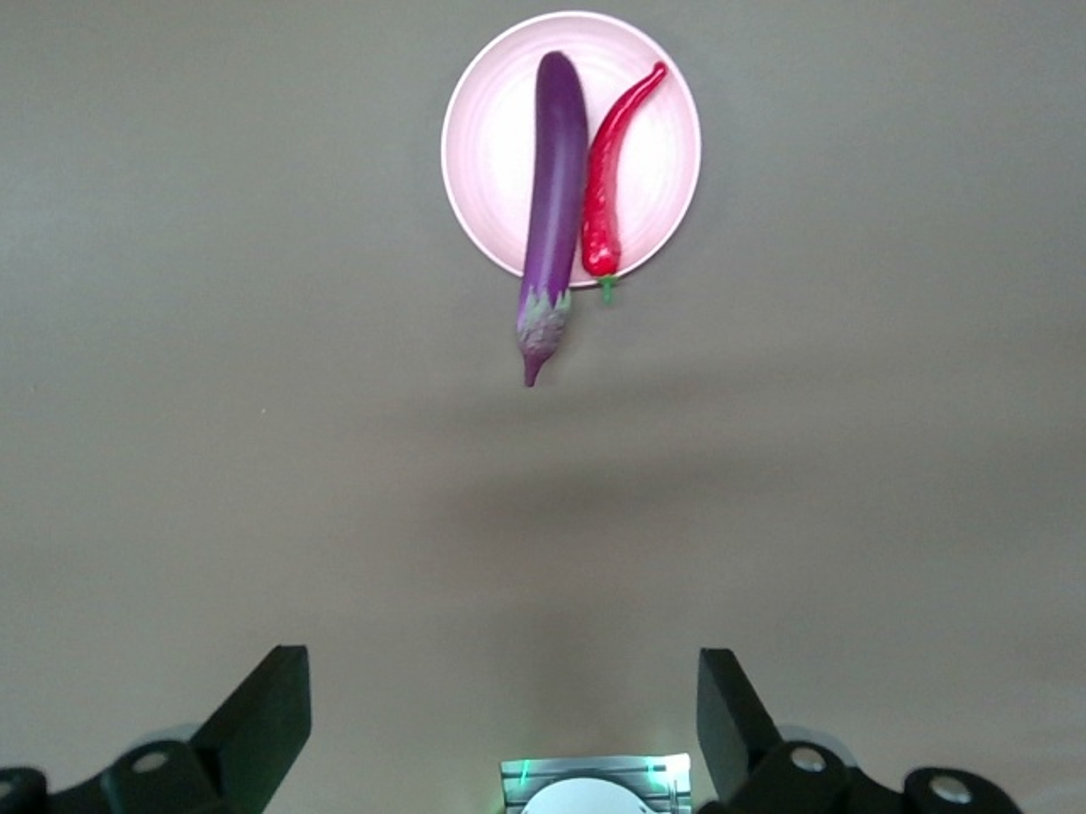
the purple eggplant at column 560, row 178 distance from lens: 47.7 cm
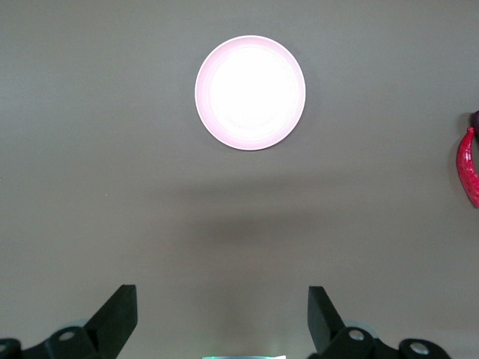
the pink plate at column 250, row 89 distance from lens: 53.0 cm
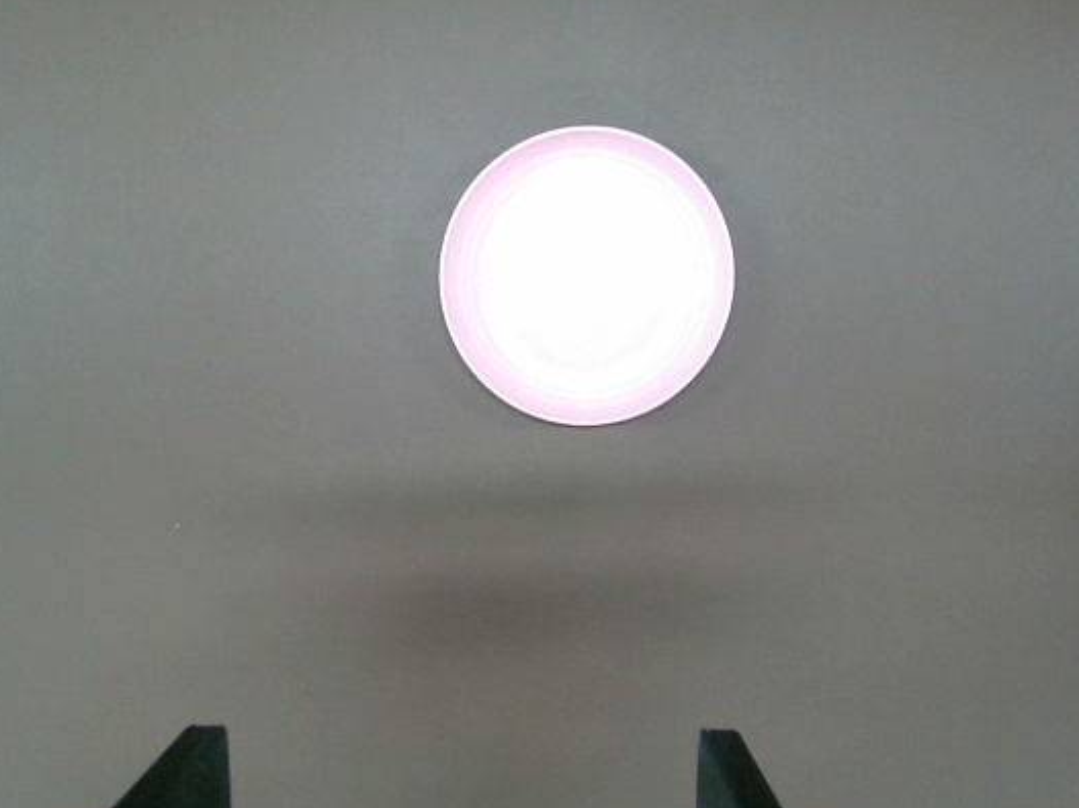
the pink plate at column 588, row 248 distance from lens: 54.4 cm
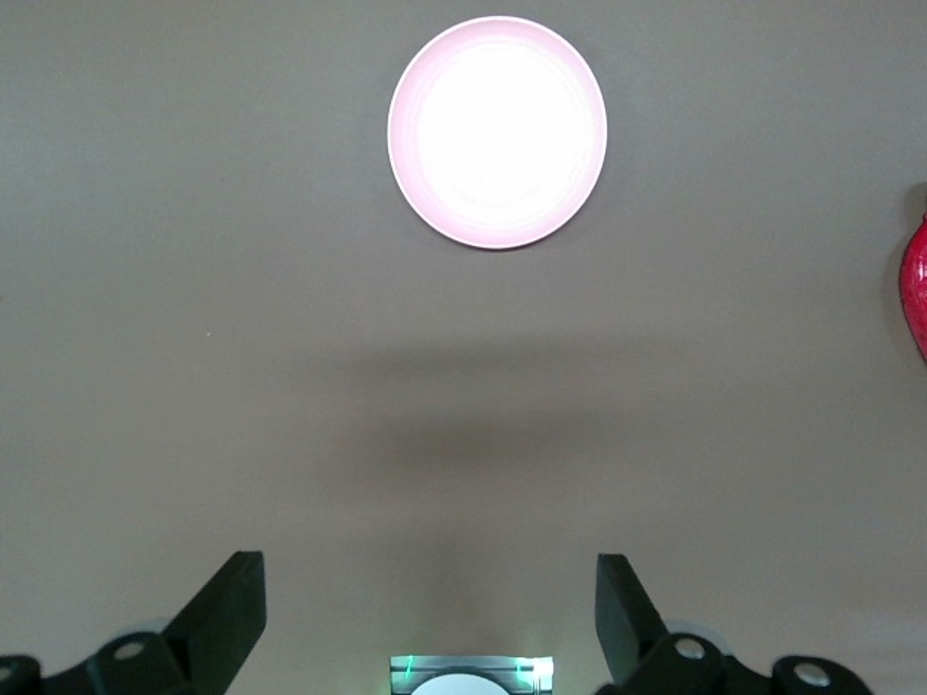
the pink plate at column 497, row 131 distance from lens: 51.7 cm
